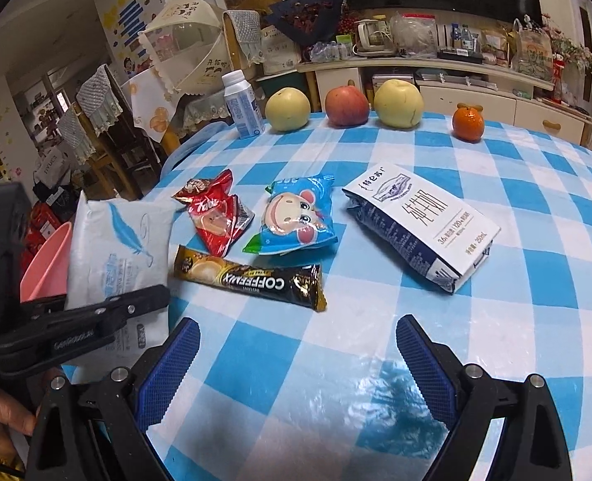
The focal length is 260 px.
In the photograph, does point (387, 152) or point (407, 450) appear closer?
point (407, 450)

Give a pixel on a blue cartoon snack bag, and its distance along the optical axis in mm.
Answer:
(293,220), 205 mm

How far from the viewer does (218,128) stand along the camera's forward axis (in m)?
0.568

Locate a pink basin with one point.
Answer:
(45, 260)

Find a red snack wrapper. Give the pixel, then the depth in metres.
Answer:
(219,215), 0.247 metres

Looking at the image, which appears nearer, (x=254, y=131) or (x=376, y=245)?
(x=376, y=245)

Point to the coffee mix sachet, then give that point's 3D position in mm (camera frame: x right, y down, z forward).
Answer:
(253, 281), at (-33, 31, 192)

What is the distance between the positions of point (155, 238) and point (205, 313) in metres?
0.074

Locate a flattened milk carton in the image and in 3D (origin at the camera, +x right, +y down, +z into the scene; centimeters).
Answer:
(422, 223), at (9.1, -1.3, 16.7)

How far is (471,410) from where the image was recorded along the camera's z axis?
0.046m

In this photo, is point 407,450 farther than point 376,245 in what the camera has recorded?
No

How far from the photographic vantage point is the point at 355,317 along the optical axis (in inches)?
6.46

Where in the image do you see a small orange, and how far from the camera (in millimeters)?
[468, 122], 267 millimeters

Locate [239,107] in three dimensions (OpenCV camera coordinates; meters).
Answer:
(-0.103, -0.243, 0.414)

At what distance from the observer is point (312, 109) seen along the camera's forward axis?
141.8 centimetres

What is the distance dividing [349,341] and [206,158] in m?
0.414

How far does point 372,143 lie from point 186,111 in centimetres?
146.2

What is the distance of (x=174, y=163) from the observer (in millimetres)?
483

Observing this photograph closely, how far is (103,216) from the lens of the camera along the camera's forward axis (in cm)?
14.8

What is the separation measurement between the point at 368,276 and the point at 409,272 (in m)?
0.032

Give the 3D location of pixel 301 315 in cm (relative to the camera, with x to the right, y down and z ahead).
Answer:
(0.4, 5.3, 17.6)

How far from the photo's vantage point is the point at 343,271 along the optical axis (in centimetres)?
19.3

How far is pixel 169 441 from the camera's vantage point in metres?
0.121
